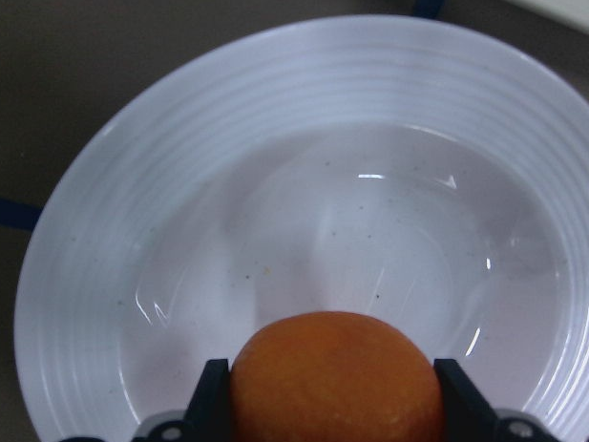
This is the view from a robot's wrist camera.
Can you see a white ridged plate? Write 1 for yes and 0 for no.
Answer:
1
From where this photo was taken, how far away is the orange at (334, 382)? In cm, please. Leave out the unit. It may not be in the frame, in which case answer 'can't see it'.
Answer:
12.3
